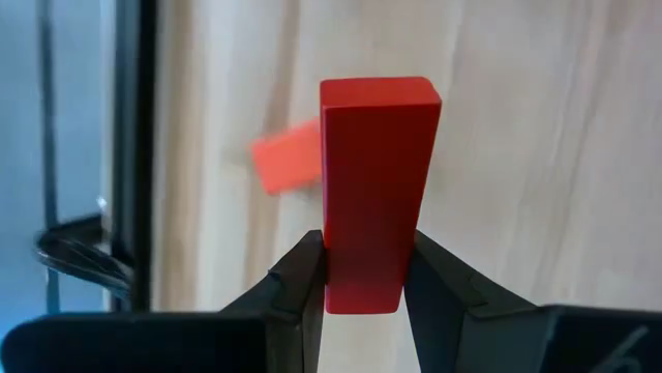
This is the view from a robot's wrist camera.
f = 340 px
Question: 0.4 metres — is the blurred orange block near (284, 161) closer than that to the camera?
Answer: Yep

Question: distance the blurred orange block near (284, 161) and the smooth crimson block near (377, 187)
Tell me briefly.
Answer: Somewhere around 0.101 metres.

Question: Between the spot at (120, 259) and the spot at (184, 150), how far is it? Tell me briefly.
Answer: Around 0.088 metres, point to point.

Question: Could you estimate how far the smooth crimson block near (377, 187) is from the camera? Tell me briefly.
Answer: 0.080 metres, roughly.

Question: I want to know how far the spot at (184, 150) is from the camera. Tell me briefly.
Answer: It's roughly 0.222 metres from the lens.

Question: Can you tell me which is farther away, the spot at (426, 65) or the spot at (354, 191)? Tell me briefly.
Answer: The spot at (426, 65) is farther.

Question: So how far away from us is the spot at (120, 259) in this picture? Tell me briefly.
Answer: Somewhere near 0.229 metres.

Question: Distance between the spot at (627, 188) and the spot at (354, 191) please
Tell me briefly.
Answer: About 0.156 metres, straight-line.

